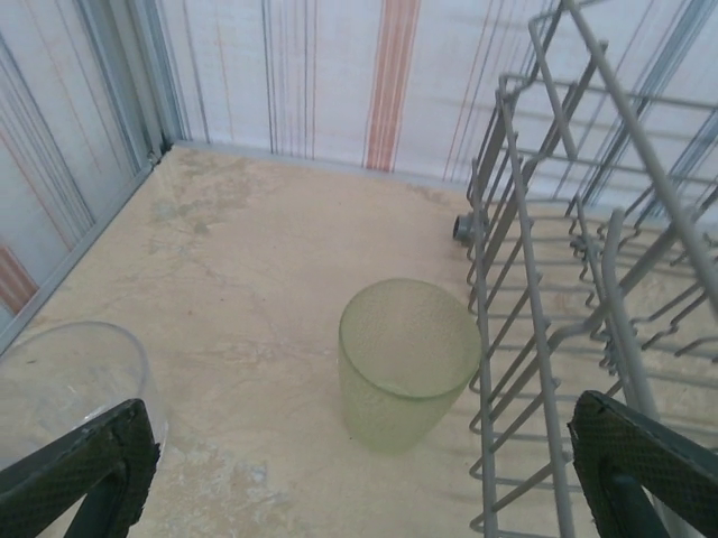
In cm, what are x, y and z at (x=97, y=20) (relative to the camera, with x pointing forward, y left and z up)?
(44.1, 26.3, 25.1)

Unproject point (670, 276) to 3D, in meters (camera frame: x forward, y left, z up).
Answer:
(0.450, -0.329, -0.010)

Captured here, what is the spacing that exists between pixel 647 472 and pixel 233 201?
1.503ft

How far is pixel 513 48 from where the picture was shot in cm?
44.1

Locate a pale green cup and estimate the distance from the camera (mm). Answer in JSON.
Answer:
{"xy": [406, 361], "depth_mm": 326}

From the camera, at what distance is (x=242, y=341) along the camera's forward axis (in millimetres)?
361

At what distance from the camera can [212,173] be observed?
510 millimetres

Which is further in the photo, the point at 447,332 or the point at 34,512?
the point at 447,332

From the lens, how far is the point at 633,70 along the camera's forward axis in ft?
1.433

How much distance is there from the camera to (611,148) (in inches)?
19.40

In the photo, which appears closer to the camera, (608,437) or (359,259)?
(608,437)

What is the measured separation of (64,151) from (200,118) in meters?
0.172

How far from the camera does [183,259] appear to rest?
417 mm

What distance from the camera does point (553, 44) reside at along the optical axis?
1.417ft

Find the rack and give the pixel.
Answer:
[525, 291]

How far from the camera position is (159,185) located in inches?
19.19

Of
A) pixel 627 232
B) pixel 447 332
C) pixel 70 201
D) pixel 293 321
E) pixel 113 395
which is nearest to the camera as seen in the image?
pixel 447 332

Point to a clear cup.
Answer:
[67, 376]

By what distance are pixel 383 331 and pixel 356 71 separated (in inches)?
12.55

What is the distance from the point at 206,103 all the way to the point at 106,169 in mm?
144
